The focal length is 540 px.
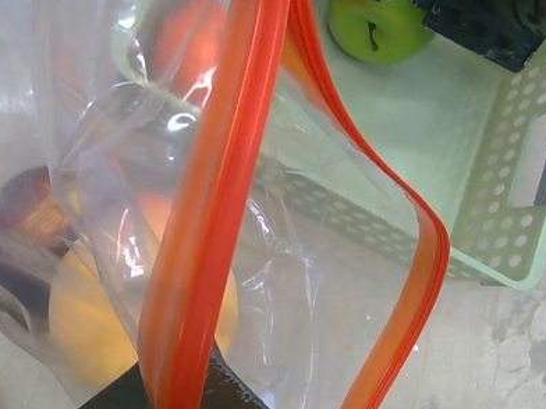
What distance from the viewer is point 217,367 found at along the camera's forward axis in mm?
102

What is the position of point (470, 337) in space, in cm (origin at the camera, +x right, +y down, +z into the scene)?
(15.2, 10.4, 43.1)

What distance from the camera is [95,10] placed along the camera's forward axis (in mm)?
314

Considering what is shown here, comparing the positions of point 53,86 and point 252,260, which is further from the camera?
point 252,260

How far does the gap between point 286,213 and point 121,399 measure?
285 mm

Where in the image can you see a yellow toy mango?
(91, 317)

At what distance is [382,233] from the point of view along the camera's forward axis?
363 millimetres

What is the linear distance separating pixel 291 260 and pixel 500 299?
0.190 metres

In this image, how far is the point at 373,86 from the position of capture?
0.428m

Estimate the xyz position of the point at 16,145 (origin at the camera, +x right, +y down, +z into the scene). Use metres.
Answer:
(-0.149, -0.035, 0.303)

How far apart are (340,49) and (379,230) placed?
14.7 centimetres

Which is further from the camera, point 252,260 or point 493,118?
point 493,118

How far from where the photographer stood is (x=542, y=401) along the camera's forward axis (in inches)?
17.72

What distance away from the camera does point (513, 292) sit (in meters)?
0.455

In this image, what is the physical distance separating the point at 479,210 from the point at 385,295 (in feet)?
0.310

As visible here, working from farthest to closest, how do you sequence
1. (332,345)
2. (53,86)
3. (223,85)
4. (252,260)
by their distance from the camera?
(332,345)
(252,260)
(53,86)
(223,85)

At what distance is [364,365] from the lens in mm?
383

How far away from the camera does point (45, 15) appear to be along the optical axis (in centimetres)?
31.1
